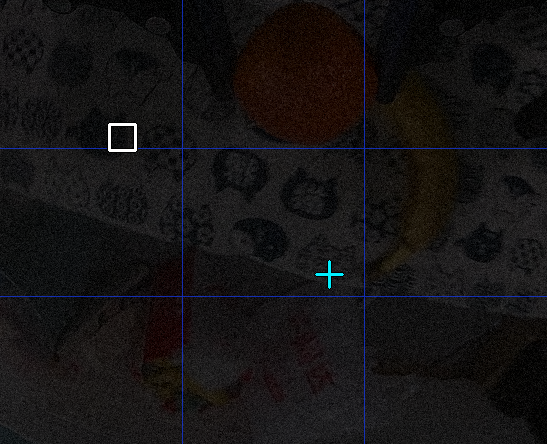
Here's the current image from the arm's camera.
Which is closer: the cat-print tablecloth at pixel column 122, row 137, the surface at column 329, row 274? The cat-print tablecloth at pixel column 122, row 137
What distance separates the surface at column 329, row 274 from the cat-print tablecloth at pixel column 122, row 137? 6.8 inches
